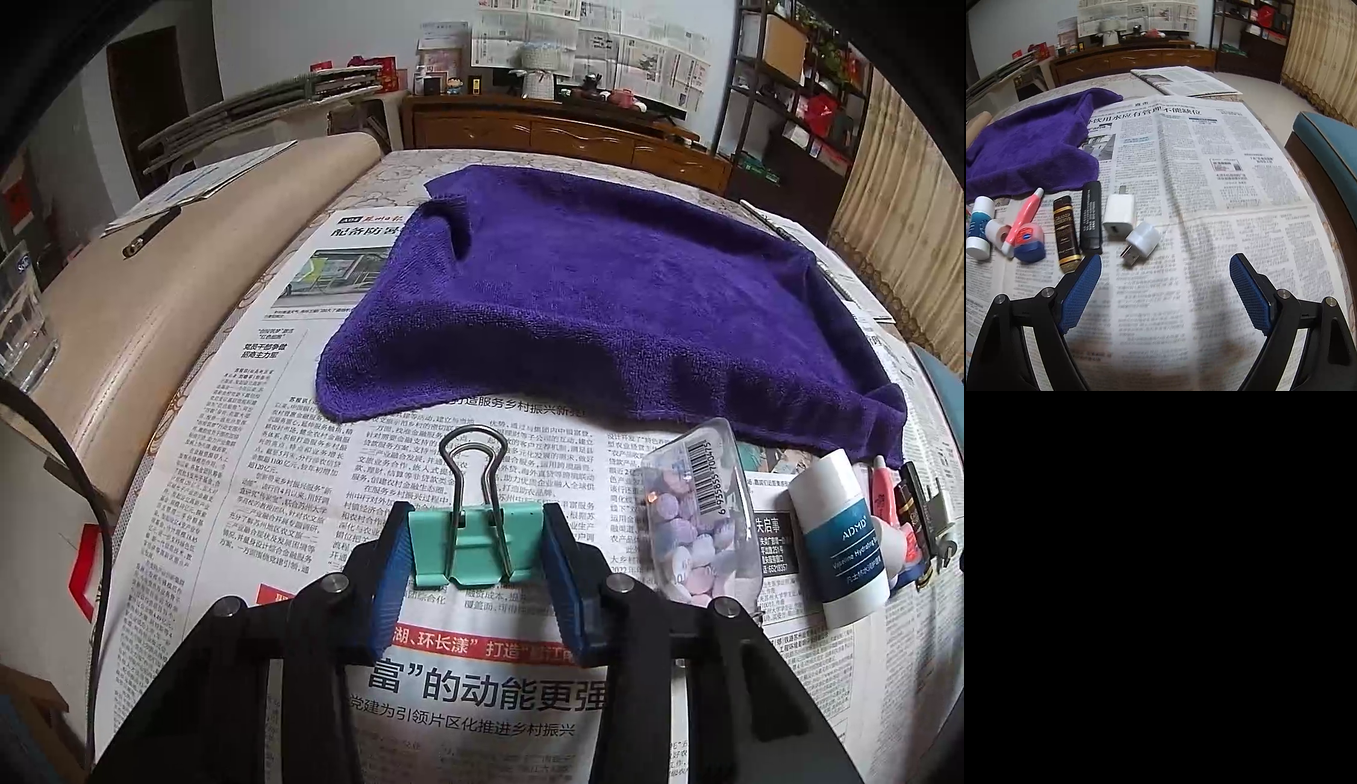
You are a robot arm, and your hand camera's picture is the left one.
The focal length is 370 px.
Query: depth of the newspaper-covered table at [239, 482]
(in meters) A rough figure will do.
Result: Somewhere near 0.13 m.
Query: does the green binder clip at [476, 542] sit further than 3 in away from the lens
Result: yes
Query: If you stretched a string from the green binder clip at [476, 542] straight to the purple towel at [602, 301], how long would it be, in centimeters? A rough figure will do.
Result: They're about 15 cm apart.
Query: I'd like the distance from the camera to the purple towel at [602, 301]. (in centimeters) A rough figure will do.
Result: 19 cm from the camera.
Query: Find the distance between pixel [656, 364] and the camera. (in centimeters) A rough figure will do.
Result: 13 cm, roughly.
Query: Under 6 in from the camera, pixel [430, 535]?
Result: yes
